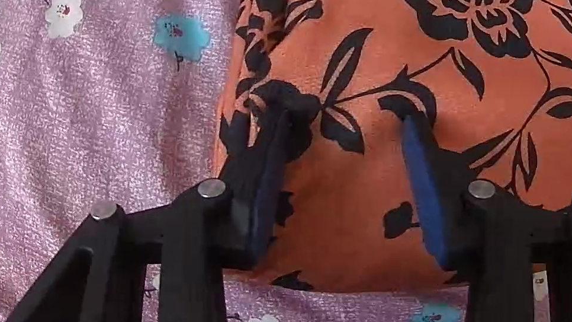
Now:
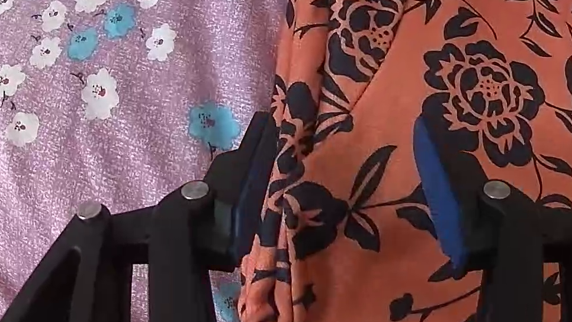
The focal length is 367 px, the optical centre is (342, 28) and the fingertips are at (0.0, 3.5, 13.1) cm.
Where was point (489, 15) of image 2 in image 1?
out of view
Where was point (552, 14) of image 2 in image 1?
out of view
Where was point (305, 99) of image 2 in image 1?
out of view
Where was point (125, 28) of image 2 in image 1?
out of view
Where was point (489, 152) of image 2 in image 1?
[481, 42]
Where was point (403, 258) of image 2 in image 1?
[392, 158]
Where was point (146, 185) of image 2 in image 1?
[106, 101]
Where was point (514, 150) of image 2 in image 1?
[509, 43]
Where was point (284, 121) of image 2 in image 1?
[252, 15]
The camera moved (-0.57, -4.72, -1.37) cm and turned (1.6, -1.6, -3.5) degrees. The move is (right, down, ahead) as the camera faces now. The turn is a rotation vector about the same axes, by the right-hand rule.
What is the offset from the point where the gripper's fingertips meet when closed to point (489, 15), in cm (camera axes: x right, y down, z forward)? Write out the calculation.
Match in image 1: out of view, so can't triangulate
Depth by eye ≈ 22.5 cm
Right of the camera ≈ 9.5 cm
Down from the camera ≈ -0.8 cm
Offset = (right, down, depth) - fingertips = (9.5, -0.8, 22.5) - (0.0, 3.5, 13.1) = (9.5, -4.3, 9.4) cm
Between the fingers? no
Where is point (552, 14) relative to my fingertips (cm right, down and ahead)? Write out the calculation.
Match in image 1: out of view, so can't triangulate
Depth by eye ≈ 24.2 cm
Right of the camera ≈ 15.7 cm
Down from the camera ≈ -1.1 cm
Offset = (right, down, depth) - fingertips = (15.7, -1.1, 24.2) - (0.0, 3.5, 13.1) = (15.7, -4.6, 11.1) cm
Between the fingers? no
